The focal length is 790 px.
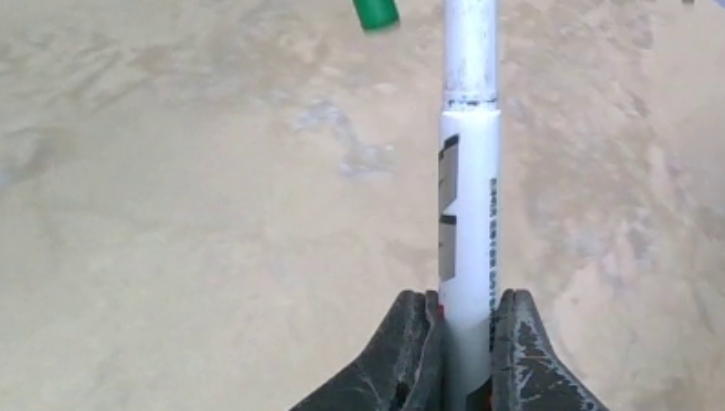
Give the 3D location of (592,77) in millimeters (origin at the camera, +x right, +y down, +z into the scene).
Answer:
(157, -88, 519)

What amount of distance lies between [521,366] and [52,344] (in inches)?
11.40

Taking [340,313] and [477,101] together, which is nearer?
[477,101]

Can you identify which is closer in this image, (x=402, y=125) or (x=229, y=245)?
(x=229, y=245)

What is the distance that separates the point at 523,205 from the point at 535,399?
0.36 metres

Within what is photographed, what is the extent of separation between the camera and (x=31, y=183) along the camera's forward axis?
387mm

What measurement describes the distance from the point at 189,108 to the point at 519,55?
21.5 centimetres

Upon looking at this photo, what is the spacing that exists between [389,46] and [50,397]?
0.874ft

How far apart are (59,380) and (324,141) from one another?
0.17 m

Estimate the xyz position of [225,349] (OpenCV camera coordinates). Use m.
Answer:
(-0.058, 0.063, 0.364)

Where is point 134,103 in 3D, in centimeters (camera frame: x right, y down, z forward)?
(-11.2, -5.2, 42.3)

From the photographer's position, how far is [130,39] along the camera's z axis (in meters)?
0.45

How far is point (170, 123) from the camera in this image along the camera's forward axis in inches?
16.58

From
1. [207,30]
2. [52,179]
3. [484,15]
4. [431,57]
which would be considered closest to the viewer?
[484,15]

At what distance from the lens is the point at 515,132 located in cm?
47.5

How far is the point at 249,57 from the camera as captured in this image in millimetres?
456

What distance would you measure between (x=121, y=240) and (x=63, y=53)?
112 mm

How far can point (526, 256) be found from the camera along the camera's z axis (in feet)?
1.40

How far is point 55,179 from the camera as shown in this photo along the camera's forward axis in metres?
0.39

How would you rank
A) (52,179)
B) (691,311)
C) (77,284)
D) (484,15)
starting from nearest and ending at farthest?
(484,15), (77,284), (52,179), (691,311)

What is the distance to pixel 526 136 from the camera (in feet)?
1.56

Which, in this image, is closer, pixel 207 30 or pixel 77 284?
pixel 77 284

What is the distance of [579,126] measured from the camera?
491 mm
